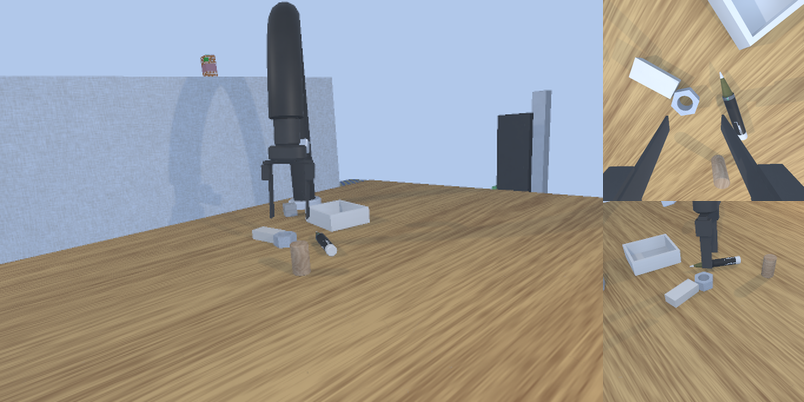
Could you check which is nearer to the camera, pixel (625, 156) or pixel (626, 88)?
pixel (626, 88)

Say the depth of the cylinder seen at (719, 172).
approx. 0.180m

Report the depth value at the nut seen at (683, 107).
approx. 0.166m

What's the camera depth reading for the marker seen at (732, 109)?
approx. 0.162m

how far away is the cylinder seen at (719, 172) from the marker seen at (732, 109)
approx. 0.112m

